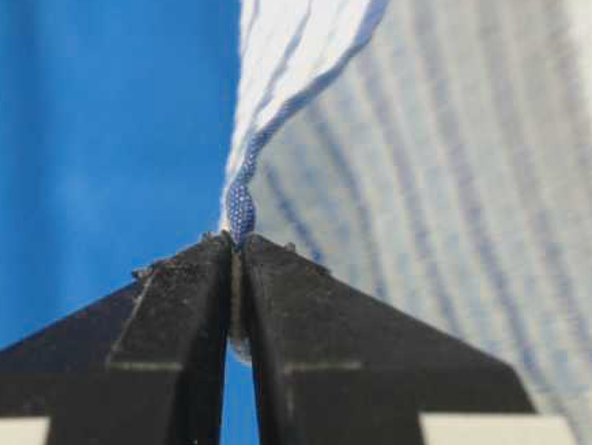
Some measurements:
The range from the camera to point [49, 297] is 32 centimetres.
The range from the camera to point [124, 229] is 33 centimetres.
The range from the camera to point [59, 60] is 35 centimetres.
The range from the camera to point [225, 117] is 34 centimetres.
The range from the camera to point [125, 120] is 34 centimetres.
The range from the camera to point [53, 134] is 34 centimetres.
